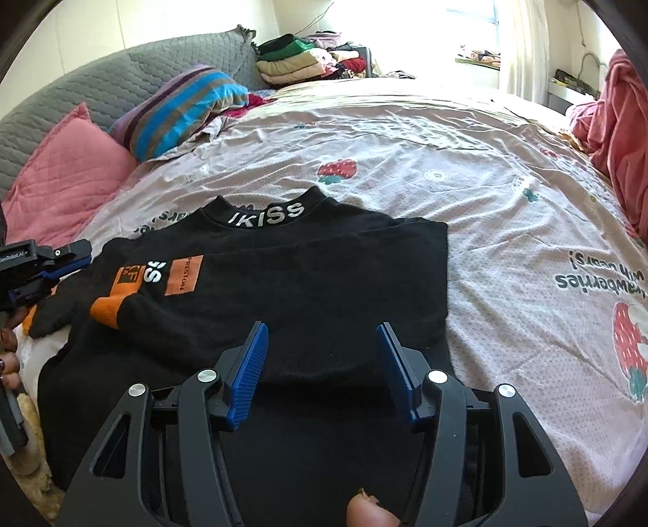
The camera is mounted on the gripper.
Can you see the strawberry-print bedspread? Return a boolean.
True
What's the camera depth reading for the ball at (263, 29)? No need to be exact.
I'd need a view that shows the ball, and this one doesn't.
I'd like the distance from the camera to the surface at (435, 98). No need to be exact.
71 cm.
